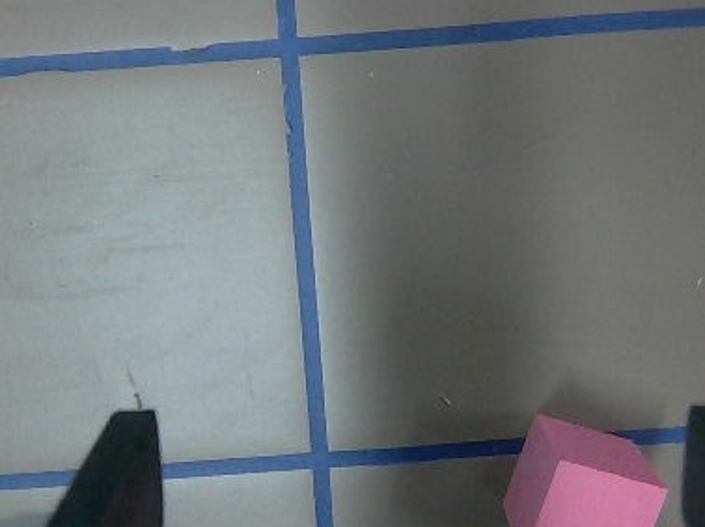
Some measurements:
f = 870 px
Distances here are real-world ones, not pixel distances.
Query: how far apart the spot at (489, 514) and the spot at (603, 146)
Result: 0.224 meters.
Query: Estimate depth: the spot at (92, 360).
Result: 0.501 meters.
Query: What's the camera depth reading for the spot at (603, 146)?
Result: 0.473 meters.
